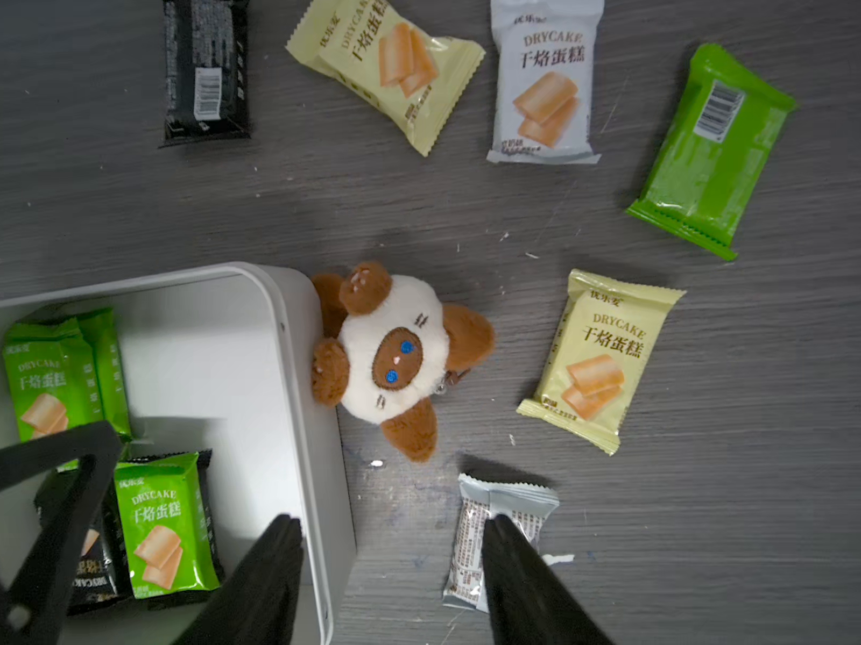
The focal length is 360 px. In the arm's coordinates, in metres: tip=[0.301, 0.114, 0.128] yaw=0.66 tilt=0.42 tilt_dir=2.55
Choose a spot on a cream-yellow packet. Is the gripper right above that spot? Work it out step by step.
Cream-yellow packet: pixel (612, 319)
Going straight down, the gripper lands at: (429, 423)
Error right in the picture ≈ 0.092 m
Error up in the picture ≈ 0.048 m
Picture right, in the arm's axes = (cos(yaw), sin(yaw)) = (cos(0.66), sin(0.66)) = (0.790, 0.613)
Picture up, in the arm's axes = (-sin(yaw), cos(yaw)) = (-0.613, 0.790)
Move = error right · picture right + error up · picture up = 0.092 · (0.790, 0.613) + 0.048 · (-0.613, 0.790) = (0.043, 0.094) m
New position = tip + move = (0.301, 0.114) + (0.043, 0.094) = (0.344, 0.208) m
Distance to move = √(0.043² + 0.094²) = 0.103 m
Lined up (within 0.02 m)? 0.103 ≥ 0.02, so no
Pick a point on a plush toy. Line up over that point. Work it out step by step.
Plush toy: pixel (401, 341)
Going straight down, the gripper lands at: (429, 423)
Error right in the picture ≈ -0.013 m
Error up in the picture ≈ 0.038 m
Picture right, in the arm's axes = (cos(yaw), sin(yaw)) = (cos(0.66), sin(0.66)) = (0.790, 0.613)
Picture up, in the arm's axes = (-sin(yaw), cos(yaw)) = (-0.613, 0.790)
Move = error right · picture right + error up · picture up = -0.013 · (0.790, 0.613) + 0.038 · (-0.613, 0.790) = (-0.034, 0.022) m
New position = tip + move = (0.301, 0.114) + (-0.034, 0.022) = (0.267, 0.136) m
Distance to move = √((-0.034)² + 0.022²) = 0.040 m
Already lined up (within 0.02 m)? 0.040 ≥ 0.02, so no
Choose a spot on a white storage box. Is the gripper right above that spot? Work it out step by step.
White storage box: pixel (218, 328)
Going straight down, the gripper lands at: (429, 423)
Error right in the picture ≈ -0.131 m
Error up in the picture ≈ 0.041 m
Picture right, in the arm's axes = (cos(yaw), sin(yaw)) = (cos(0.66), sin(0.66)) = (0.790, 0.613)
Picture up, in the arm's axes = (-sin(yaw), cos(yaw)) = (-0.613, 0.790)
Move = error right · picture right + error up · picture up = -0.131 · (0.790, 0.613) + 0.041 · (-0.613, 0.790) = (-0.129, -0.048) m
New position = tip + move = (0.301, 0.114) + (-0.129, -0.048) = (0.172, 0.066) m
Distance to move = √((-0.129)² + (-0.048)²) = 0.138 m
Lined up (within 0.02 m)? 0.138 ≥ 0.02, so no
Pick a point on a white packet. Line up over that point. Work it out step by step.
White packet: pixel (544, 34)
Going straight down, the gripper lands at: (429, 423)
Error right in the picture ≈ 0.053 m
Error up in the picture ≈ 0.178 m
Picture right, in the arm's axes = (cos(yaw), sin(yaw)) = (cos(0.66), sin(0.66)) = (0.790, 0.613)
Picture up, in the arm's axes = (-sin(yaw), cos(yaw)) = (-0.613, 0.790)
Move = error right · picture right + error up · picture up = 0.053 · (0.790, 0.613) + 0.178 · (-0.613, 0.790) = (-0.067, 0.173) m
New position = tip + move = (0.301, 0.114) + (-0.067, 0.173) = (0.234, 0.287) m
Distance to move = √((-0.067)² + 0.173²) = 0.186 m
Already lined up (within 0.02 m)? 0.186 ≥ 0.02, so no
